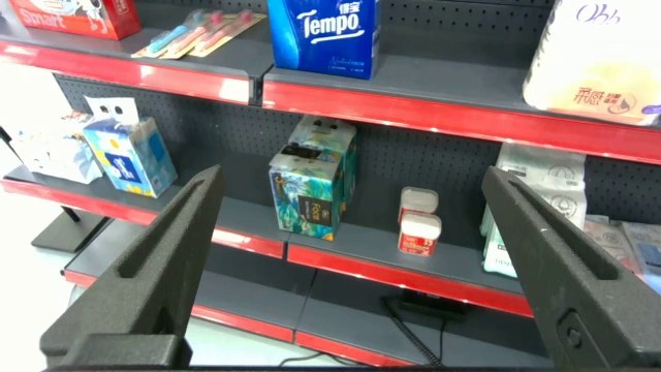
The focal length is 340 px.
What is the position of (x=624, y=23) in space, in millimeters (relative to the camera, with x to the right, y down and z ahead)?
(307, -177, 358)

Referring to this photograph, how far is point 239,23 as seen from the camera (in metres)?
0.65

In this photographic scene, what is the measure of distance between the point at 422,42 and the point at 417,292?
729mm

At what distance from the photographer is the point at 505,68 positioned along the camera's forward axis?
533mm

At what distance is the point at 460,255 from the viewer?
740 mm

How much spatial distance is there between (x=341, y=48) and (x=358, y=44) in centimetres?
2.6

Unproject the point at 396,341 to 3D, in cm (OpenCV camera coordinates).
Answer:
(17.6, 41.6, 93.5)

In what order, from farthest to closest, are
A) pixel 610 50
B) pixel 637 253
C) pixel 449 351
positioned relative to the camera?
pixel 449 351, pixel 637 253, pixel 610 50

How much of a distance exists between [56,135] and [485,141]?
1054 mm

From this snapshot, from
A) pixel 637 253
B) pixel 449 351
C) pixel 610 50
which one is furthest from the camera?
pixel 449 351

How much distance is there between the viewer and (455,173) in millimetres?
840

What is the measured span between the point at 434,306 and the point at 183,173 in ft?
2.66

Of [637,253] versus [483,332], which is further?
[483,332]

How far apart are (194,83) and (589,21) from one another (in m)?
0.52

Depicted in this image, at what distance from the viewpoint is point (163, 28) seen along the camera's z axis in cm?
64.6

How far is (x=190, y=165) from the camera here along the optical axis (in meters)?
0.93

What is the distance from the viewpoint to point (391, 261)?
0.72 m

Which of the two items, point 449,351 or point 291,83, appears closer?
point 291,83

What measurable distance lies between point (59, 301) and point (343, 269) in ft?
3.37

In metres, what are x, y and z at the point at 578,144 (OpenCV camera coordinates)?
(0.319, -0.061, 0.438)

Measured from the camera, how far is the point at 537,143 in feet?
1.47

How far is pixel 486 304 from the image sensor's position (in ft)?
2.24

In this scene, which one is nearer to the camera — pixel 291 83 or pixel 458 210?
pixel 291 83
